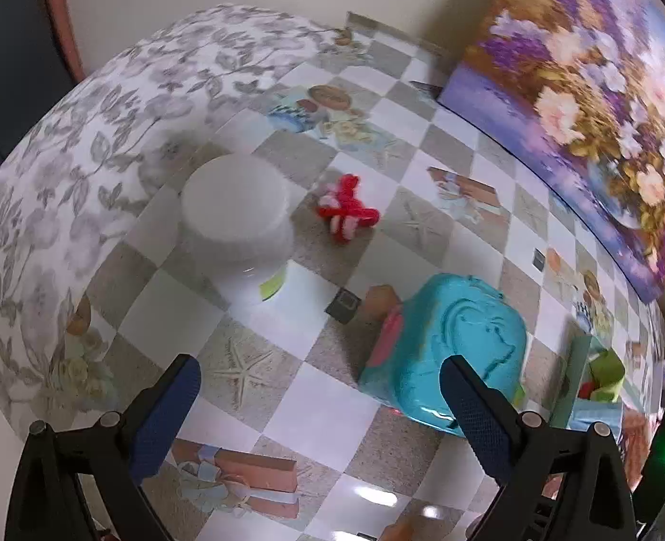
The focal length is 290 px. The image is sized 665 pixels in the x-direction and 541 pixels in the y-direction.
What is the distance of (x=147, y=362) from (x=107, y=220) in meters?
0.134

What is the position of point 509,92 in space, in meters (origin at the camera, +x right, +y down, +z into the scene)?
(0.234, -0.231, 0.278)

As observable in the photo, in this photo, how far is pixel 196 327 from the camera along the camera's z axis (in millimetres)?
193

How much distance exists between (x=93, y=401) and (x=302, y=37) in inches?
20.46

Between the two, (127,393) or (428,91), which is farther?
(428,91)

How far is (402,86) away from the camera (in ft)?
1.105

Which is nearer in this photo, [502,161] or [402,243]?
[402,243]

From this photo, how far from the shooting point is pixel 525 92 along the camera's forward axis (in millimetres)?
266

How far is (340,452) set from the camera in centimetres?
18.3

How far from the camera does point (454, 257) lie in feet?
0.839

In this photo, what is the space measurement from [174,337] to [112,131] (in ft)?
0.821

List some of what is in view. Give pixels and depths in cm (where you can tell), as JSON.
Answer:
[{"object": "leaf-patterned cloth", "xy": [57, 175]}, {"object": "white jar", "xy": [238, 218], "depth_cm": 11.7}, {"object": "flower painting", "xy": [596, 85]}, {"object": "turquoise case", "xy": [448, 343], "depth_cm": 13.4}, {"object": "tray", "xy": [573, 385]}]

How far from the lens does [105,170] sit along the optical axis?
0.217m

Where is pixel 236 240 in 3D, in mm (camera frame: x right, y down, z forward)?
(-39, -12, 114)

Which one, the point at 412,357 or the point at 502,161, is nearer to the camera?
the point at 412,357

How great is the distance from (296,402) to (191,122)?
28.4cm

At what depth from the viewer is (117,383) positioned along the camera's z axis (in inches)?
6.47

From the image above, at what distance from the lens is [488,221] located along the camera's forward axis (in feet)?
0.920
